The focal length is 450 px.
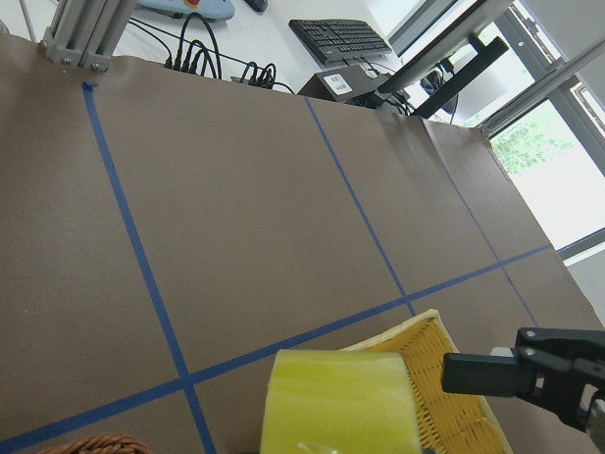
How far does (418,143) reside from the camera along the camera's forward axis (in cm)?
104.6

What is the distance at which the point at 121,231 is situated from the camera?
0.46 metres

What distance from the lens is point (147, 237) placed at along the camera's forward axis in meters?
0.47

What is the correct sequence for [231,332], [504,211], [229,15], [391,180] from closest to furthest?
[231,332]
[391,180]
[229,15]
[504,211]

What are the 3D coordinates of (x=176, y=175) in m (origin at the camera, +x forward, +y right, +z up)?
(0.541, -0.149, 0.062)

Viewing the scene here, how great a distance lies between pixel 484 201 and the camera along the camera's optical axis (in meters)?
1.13

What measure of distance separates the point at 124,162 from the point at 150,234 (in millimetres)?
91

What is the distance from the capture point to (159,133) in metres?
0.56

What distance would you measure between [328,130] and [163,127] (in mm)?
340

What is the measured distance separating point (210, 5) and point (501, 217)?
0.84 m

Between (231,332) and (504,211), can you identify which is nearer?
(231,332)

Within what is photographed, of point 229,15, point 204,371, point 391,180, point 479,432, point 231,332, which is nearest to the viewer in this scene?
point 204,371

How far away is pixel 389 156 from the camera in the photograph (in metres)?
0.92

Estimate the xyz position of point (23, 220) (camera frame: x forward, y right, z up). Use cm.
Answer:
(40.2, -24.7, 0.6)

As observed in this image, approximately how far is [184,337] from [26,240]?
0.541 feet

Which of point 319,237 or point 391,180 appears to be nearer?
point 319,237

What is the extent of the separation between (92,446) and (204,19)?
0.84 m

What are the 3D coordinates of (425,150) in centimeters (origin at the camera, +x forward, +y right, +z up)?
(105.1, 28.3, 17.7)

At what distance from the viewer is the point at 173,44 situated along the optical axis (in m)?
0.81

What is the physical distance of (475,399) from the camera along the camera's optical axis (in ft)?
1.87

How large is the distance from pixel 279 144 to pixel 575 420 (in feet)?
1.82

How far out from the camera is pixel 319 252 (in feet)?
2.08

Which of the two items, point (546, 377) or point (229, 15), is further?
point (229, 15)
